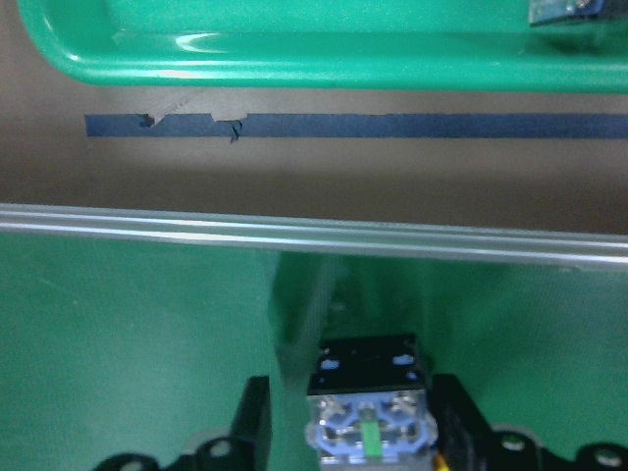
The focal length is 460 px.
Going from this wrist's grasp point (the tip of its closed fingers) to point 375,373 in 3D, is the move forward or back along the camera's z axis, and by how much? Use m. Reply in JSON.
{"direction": "back", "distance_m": 0.023}

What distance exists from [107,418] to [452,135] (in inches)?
6.95

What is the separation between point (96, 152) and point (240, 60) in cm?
9.1

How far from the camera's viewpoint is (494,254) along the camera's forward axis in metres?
0.136

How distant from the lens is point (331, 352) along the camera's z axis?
14.9cm

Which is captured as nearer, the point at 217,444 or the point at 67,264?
the point at 217,444

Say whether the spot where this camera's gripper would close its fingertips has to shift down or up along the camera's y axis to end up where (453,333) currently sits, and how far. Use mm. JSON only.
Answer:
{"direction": "up", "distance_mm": 26}

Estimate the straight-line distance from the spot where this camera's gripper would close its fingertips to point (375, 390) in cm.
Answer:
3.2

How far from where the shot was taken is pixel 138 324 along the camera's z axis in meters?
0.157

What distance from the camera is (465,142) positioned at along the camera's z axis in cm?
19.2

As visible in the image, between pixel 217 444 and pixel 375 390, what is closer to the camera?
pixel 217 444

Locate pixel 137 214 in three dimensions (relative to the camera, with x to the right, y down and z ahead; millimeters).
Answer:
(-62, -7, 158)

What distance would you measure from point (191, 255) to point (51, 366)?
73mm

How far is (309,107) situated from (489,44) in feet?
0.243

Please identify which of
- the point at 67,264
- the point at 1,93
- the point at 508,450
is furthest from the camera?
the point at 1,93

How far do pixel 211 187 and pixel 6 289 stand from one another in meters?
0.090

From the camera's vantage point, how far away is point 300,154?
0.661 ft

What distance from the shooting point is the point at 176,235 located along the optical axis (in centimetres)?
14.6

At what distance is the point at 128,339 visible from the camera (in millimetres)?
160

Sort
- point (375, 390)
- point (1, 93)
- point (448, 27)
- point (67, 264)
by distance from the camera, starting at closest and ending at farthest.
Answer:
point (375, 390), point (67, 264), point (448, 27), point (1, 93)

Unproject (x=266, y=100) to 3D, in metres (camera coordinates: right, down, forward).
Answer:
(-0.021, -0.058, 0.195)

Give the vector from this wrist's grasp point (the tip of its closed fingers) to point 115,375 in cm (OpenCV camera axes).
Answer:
(-8.4, -0.7, 0.5)

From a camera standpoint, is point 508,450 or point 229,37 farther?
point 229,37

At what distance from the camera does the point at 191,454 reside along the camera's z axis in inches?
4.30

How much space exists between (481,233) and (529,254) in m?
0.017

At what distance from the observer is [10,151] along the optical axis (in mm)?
216

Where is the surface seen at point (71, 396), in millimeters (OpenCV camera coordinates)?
(-91, 60, 170)
